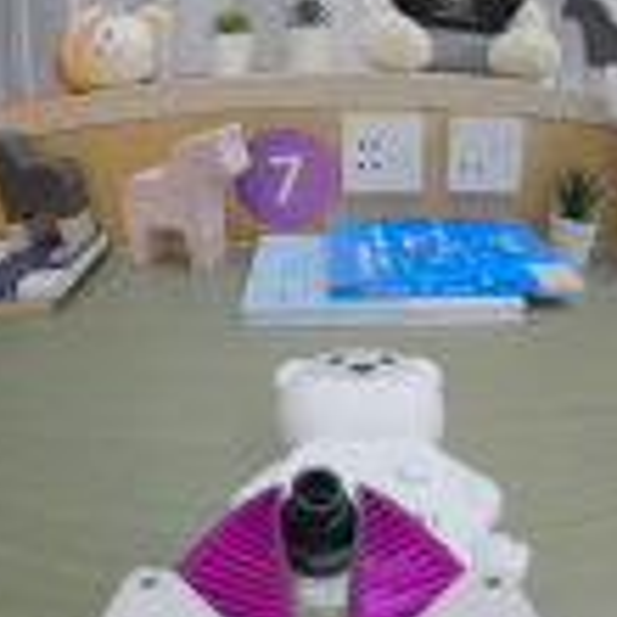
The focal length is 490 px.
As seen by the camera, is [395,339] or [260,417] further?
[395,339]

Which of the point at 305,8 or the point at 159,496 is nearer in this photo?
the point at 159,496

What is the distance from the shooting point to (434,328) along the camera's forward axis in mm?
395

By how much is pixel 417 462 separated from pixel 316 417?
0.053 meters

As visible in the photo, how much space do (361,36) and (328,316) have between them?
0.333 metres

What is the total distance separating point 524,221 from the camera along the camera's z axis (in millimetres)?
539

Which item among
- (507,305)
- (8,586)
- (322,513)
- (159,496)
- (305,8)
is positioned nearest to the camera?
(322,513)

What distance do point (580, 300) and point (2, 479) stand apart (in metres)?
0.506

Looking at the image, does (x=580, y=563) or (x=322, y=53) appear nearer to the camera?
(x=580, y=563)

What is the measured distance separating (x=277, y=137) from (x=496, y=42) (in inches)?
11.36

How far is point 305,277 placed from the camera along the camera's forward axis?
451 mm

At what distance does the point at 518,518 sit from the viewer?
226mm

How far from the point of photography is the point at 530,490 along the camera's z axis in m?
0.241

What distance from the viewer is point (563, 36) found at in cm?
79.9

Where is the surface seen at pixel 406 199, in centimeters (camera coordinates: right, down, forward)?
(11.0, -12.3, 53.5)

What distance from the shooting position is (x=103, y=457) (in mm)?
276

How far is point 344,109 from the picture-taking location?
1.622 ft

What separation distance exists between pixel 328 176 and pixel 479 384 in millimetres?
297

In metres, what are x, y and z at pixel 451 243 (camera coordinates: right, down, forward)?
(0.144, -0.065, 0.479)

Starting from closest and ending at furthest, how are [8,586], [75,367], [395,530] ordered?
[395,530]
[8,586]
[75,367]

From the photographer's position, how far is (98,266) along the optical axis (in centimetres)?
53.2

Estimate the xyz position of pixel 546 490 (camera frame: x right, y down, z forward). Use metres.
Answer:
(0.134, 0.103, 0.239)

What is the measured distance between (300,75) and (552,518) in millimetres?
465
